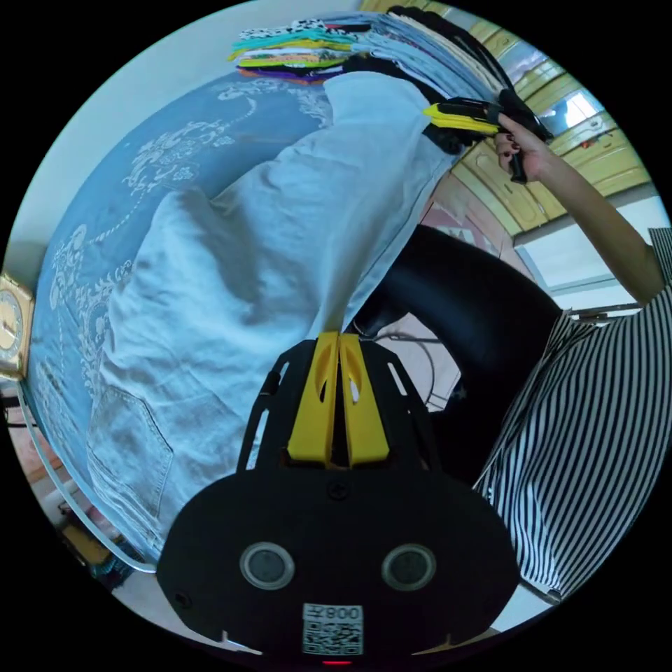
I want to know how far the spot at pixel column 222, row 414 is from the spot at pixel column 201, row 344.
1: 10.6 centimeters
2: 5.9 centimeters
3: 3.2 centimeters
1
Which is nearest the camera out of the spot at pixel column 453, row 253 and the spot at pixel column 169, row 281?
1: the spot at pixel column 453, row 253
2: the spot at pixel column 169, row 281
2
how far away is the spot at pixel column 395, row 343 from the camera in this shot
1: 40.9 centimeters
2: 65.4 centimeters
3: 104.7 centimeters
4: 25.6 centimeters
3
How far does the camera sit from the spot at pixel column 222, row 414?
1: 24.7 centimeters
2: 48.4 centimeters
1
Which one is more distant from the lens: the spot at pixel column 430, row 311 or the spot at pixel column 201, row 344?
1: the spot at pixel column 430, row 311
2: the spot at pixel column 201, row 344
1
